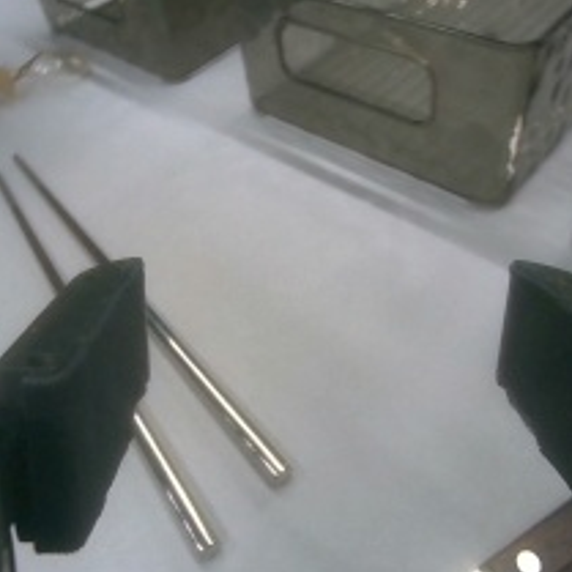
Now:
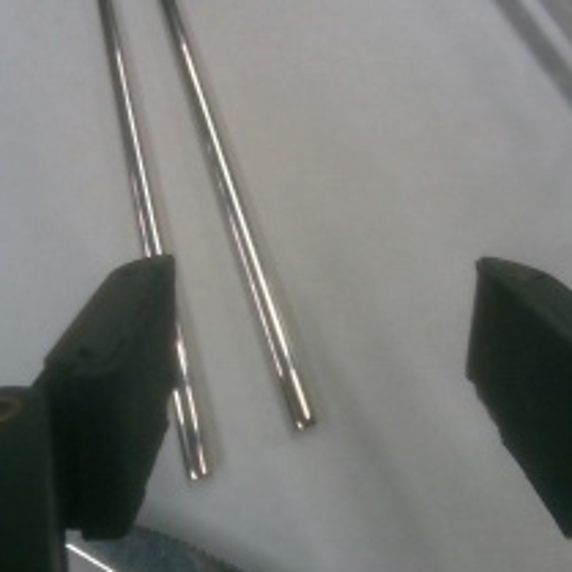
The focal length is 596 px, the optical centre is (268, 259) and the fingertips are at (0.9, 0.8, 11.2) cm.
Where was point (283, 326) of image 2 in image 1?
[239, 413]
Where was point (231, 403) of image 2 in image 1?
[218, 487]
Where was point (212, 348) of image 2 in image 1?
[190, 453]
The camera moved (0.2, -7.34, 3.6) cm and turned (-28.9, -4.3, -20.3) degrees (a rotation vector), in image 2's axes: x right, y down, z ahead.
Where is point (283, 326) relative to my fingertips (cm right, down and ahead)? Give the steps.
In image 1: (239, 413)
Lens distortion: small
Corrected for the turn = (239, 413) rotated by (28.9, 4.3, 20.3) degrees = (286, 100)
Shift in y = 100 - 326 = -226 px
Pixels from centre = 100 - 259 = -159 px
Depth = (focal length * move down - pixels from centre * move ahead) / shift = (596 * (-7.34) - (-159) * 3.6) / (-226) = (-4374.64 - (-572.4)) / (-226) = -3802.24 / (-226) = 16.8 cm
Right of the camera = (x - centre x) * depth / focal length = (283 - 268) * 16.8 / 596 = 0.4 cm
Down from the camera = (y - centre y) * depth / focal length = (326 - 259) * 16.8 / 596 = 1.9 cm
From the fingertips = (right, down, depth) - fingertips = (0.4, 1.9, 16.8) - (0.9, 0.8, 11.2) = (-0.5, 1.1, 5.6) cm
Between the fingers? no
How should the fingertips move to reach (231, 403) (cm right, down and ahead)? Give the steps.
In image 1: (218, 487)
Lens distortion: small
Corrected for the turn = (218, 487) rotated by (28.9, 4.3, 20.3) degrees = (245, 159)
Shift in y = 159 - 403 = -244 px
Pixels from centre = 159 - 259 = -100 px
Depth = (focal length * move down - pixels from centre * move ahead) / shift = (596 * (-7.34) - (-100) * 3.6) / (-244) = (-4374.64 - (-360)) / (-244) = -4014.64 / (-244) = 16.5 cm
Right of the camera = (x - centre x) * depth / focal length = (231 - 268) * 16.5 / 596 = -1.0 cm
Down from the camera = (y - centre y) * depth / focal length = (403 - 259) * 16.5 / 596 = 4.0 cm
From the fingertips = (right, down, depth) - fingertips = (-1.0, 4.0, 16.5) - (0.9, 0.8, 11.2) = (-1.9, 3.2, 5.3) cm
Between the fingers? no
